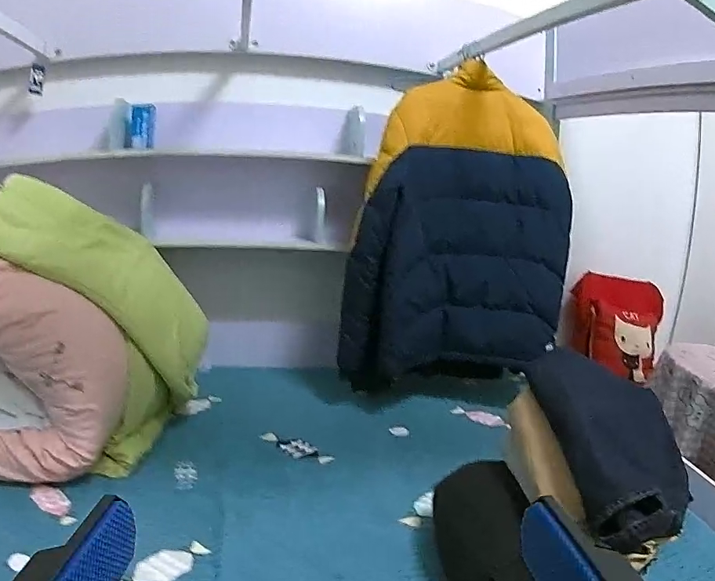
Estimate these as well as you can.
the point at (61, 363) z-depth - 716 mm
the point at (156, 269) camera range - 1000 mm
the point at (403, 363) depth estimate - 1128 mm
